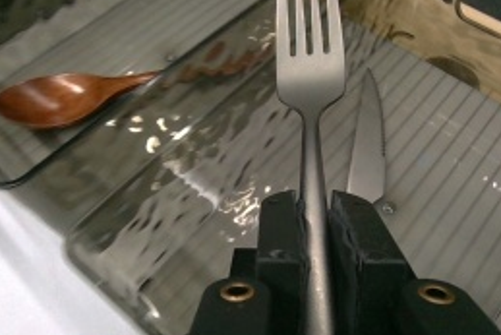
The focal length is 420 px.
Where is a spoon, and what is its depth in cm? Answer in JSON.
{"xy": [47, 101], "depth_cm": 25.4}
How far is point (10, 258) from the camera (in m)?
0.229
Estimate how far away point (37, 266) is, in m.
0.226
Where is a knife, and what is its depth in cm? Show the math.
Pixel: (366, 177)
Edges: (354, 134), (384, 138)
Size in the image = √((384 - 354)² + (138 - 134)²) = 30 px
Actual size ≈ 1.9 cm
Depth = focal length · actual size / size in the image = 420 · 1.9 / 30 = 26.6 cm
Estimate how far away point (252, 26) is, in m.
0.216
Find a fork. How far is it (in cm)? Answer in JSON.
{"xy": [312, 99], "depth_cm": 15.4}
